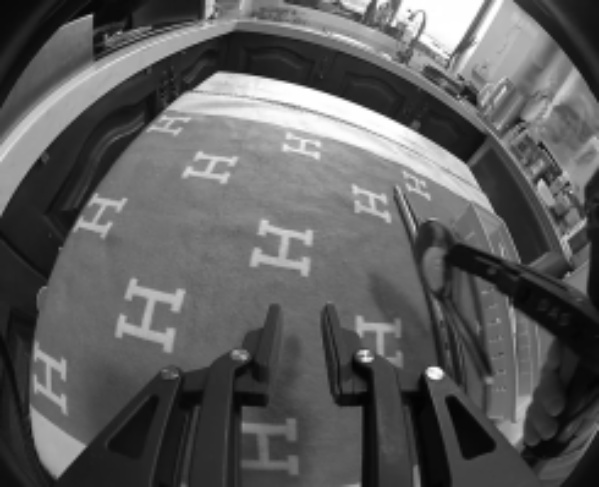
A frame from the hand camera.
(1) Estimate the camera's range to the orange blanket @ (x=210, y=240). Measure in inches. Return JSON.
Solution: {"estimate_in": 6.6}
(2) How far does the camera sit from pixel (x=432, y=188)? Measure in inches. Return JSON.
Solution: {"estimate_in": 12.1}
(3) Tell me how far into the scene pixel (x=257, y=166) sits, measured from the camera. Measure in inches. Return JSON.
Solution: {"estimate_in": 8.6}
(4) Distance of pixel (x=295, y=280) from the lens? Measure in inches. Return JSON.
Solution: {"estimate_in": 6.8}
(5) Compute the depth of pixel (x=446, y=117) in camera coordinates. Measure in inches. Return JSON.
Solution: {"estimate_in": 26.5}
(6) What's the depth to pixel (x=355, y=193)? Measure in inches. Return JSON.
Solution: {"estimate_in": 9.5}
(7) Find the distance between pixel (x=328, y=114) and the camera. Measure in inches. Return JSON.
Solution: {"estimate_in": 12.9}
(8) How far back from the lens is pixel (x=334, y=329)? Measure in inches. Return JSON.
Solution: {"estimate_in": 3.7}
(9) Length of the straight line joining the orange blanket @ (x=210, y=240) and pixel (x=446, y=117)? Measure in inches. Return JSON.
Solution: {"estimate_in": 39.8}
